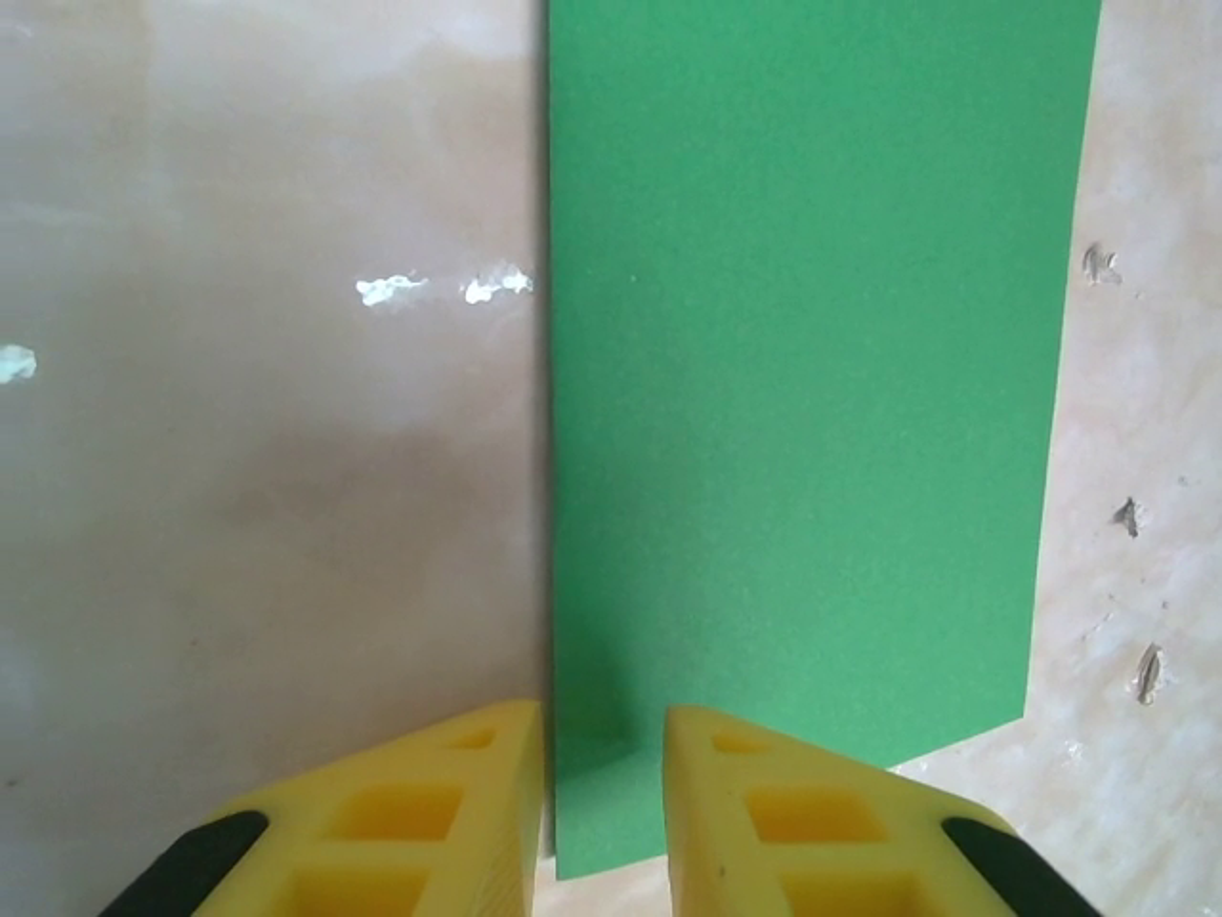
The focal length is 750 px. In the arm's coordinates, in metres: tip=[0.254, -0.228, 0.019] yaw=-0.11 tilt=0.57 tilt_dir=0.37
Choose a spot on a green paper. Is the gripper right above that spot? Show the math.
Green paper: at (812, 195)
Where the gripper would land: (586, 720)
Offset right in the image ≈ 0.034 m
Offset up in the image ≈ 0.068 m
Image right, in the arm's axes = (cos(yaw), sin(yaw)) = (cos(-0.11), sin(-0.11)) = (0.994, -0.110)
Image up, in the arm's axes = (-sin(yaw), cos(yaw)) = (0.110, 0.994)
Move = offset right * image right + offset up * image up = 0.034 * (0.994, -0.110) + 0.068 * (0.110, 0.994) = (0.041, 0.064) m
Goal = tip + move = (0.254, -0.228) + (0.041, 0.064) = (0.295, -0.164) m
Distance to move = sqrt(0.041^2 + 0.064^2) = 0.076 m
Lined up (within 0.02 m)? 0.076 >= 0.02, so no
